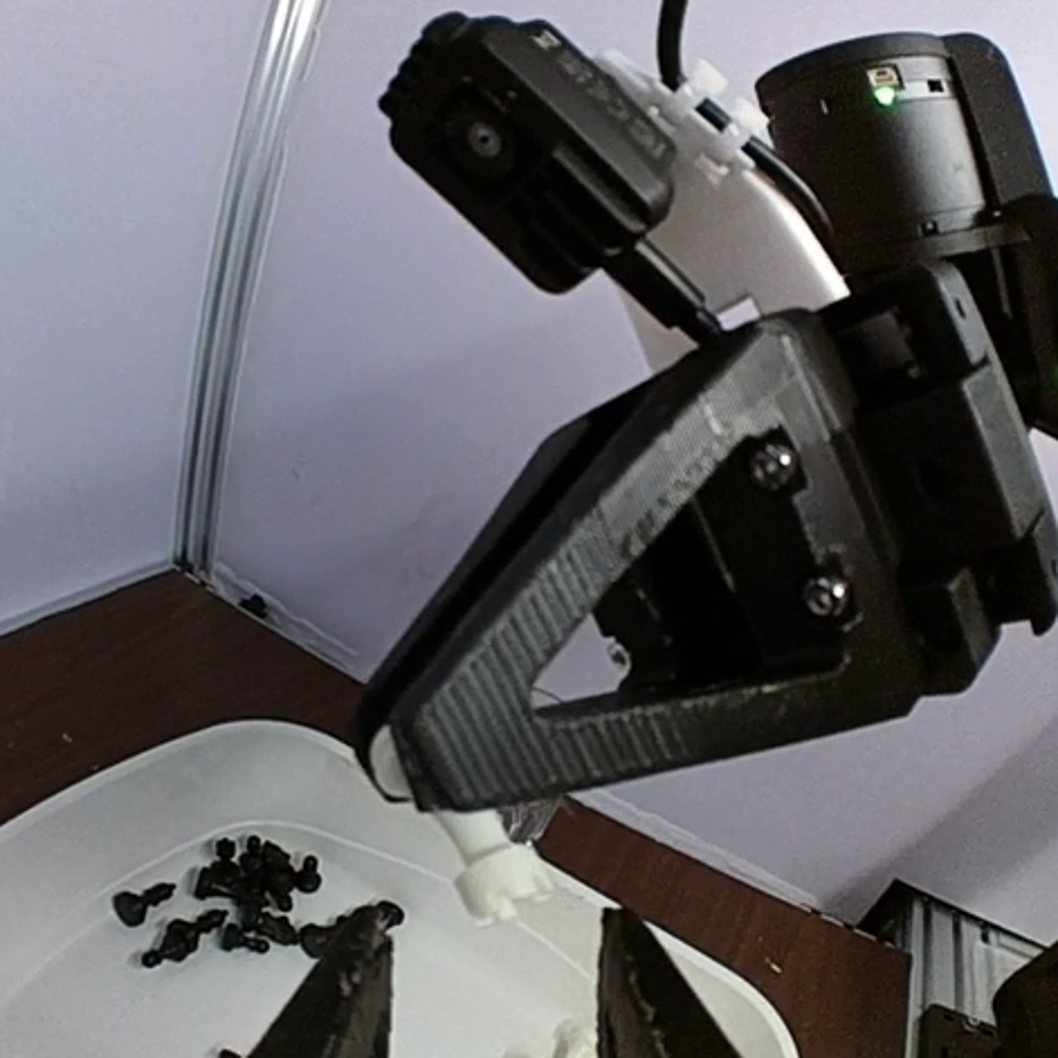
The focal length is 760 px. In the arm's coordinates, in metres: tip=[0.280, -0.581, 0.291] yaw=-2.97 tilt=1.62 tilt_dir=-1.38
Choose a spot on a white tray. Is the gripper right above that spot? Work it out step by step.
White tray: at (7, 960)
Going straight down, the gripper lands at: (498, 943)
Offset right in the picture ≈ -0.177 m
Offset up in the picture ≈ 0.113 m (as if seen from straight overhead; perspective puts the point's pixel below the landing spot)
Picture right, in the arm's axes = (cos(yaw), sin(yaw)) = (cos(-2.97), sin(-2.97)) = (-0.985, -0.171)
Picture up, in the arm's axes = (-sin(yaw), cos(yaw)) = (0.171, -0.985)
Move = offset right × picture right + offset up × picture up = -0.177 × (-0.985, -0.171) + 0.113 × (0.171, -0.985) = (0.194, -0.081) m
Target = tip + move = (0.280, -0.581) + (0.194, -0.081) = (0.474, -0.662) m
Length of the move = √(0.194² + (-0.081)²) = 0.210 m
Lined up (within 0.02 m)? 0.210 ≥ 0.02, so no
